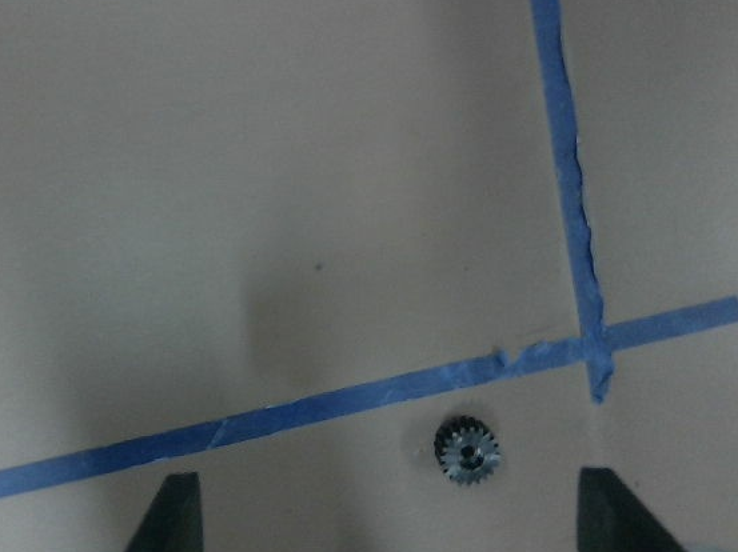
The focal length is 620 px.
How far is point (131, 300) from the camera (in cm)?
21.3
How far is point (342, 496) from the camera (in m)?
0.23
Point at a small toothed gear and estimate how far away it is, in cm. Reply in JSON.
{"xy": [465, 443], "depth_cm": 21.9}
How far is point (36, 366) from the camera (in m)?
0.21
